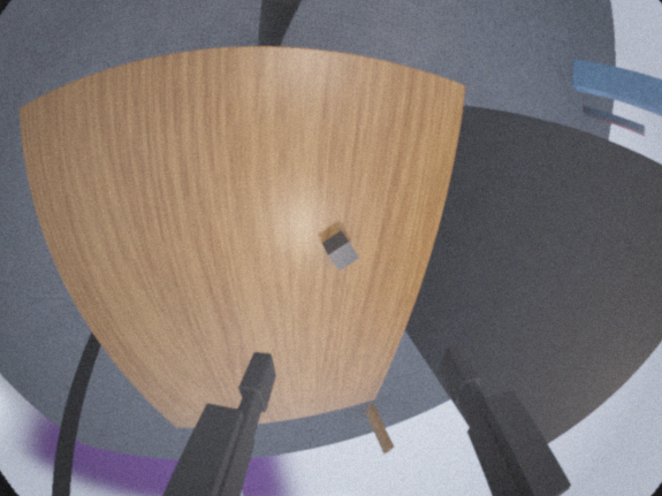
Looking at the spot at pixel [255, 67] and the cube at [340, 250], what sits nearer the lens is the spot at pixel [255, 67].
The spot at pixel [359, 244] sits 17 in from the camera.
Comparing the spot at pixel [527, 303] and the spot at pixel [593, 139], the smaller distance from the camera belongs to the spot at pixel [593, 139].
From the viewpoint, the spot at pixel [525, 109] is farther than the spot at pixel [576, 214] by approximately 34 in.
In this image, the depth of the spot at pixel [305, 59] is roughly 10 in.
